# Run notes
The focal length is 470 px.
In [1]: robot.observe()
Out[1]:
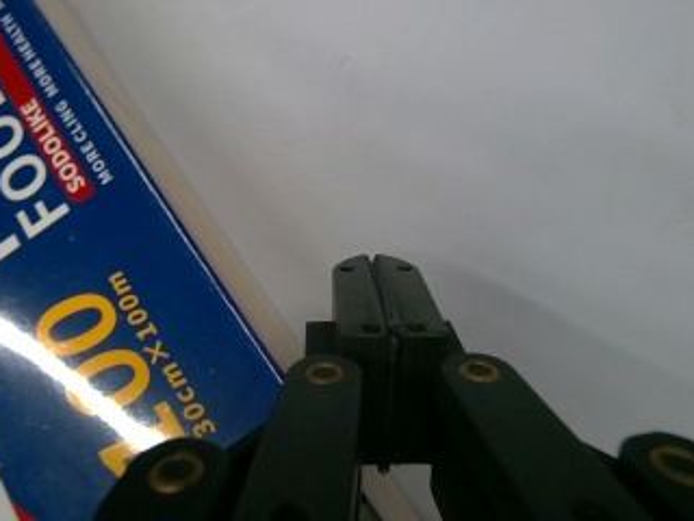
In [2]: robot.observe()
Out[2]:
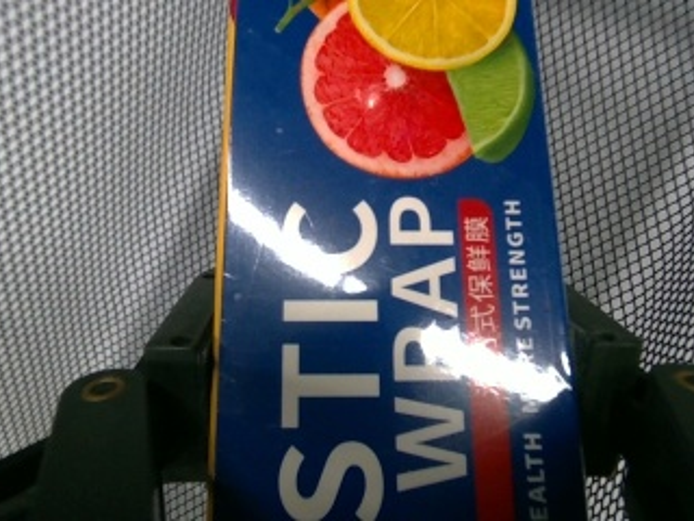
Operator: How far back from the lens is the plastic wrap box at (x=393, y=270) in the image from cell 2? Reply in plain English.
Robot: It's about 6.4 centimeters away.
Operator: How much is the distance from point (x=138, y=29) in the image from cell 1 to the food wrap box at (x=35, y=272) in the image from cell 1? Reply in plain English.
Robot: Estimated: 12.0 centimeters.
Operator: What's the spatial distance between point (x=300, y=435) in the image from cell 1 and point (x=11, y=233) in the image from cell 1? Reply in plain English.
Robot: About 13.8 centimeters apart.
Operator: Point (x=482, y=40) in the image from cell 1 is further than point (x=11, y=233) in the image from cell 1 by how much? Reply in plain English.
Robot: Approximately 4.2 centimeters.
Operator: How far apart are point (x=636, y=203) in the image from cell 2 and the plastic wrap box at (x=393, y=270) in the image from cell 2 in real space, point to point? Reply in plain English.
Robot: About 13.4 centimeters, straight-line.
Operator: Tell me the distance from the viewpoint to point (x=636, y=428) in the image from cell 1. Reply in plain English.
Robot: Close to 15.8 centimeters.
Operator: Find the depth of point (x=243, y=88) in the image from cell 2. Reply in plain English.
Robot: It's 7.1 centimeters away.
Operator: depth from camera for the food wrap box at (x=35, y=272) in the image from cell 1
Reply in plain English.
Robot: Roughly 14.1 centimeters.
